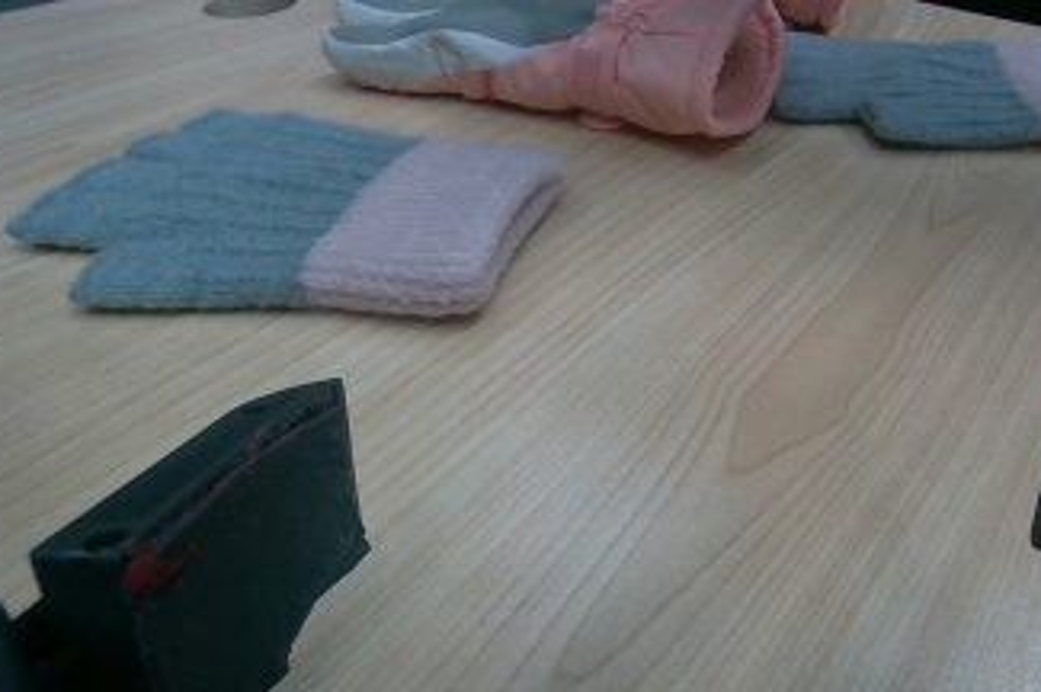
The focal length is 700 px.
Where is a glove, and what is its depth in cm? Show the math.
Position in the image: (283, 209)
Opposite edges: (33, 207), (539, 218)
Apparent size = √((539 - 33)² + (218 - 207)²) = 506 px
Physical size ≈ 15.7 cm
Depth = focal length × physical size / apparent size = 700 × 15.7 / 506 = 21.7 cm
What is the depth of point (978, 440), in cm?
16.3
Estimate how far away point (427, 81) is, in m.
0.29
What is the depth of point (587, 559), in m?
0.14
